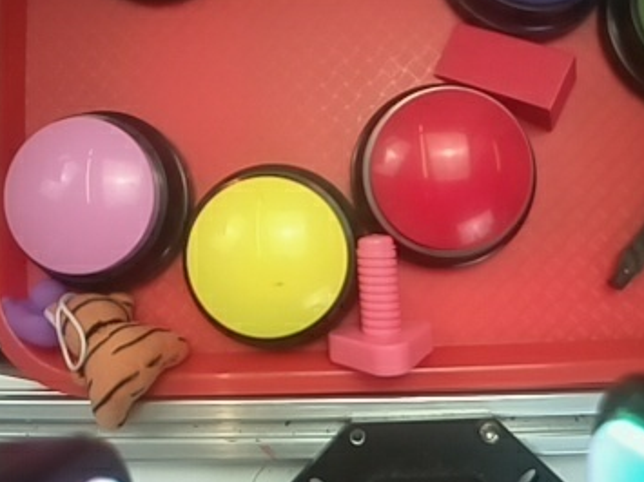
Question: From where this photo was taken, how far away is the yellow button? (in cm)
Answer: 26.4 cm

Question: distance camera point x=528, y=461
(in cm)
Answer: 26.8 cm

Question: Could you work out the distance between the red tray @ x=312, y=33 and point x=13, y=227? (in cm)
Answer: 16.7 cm

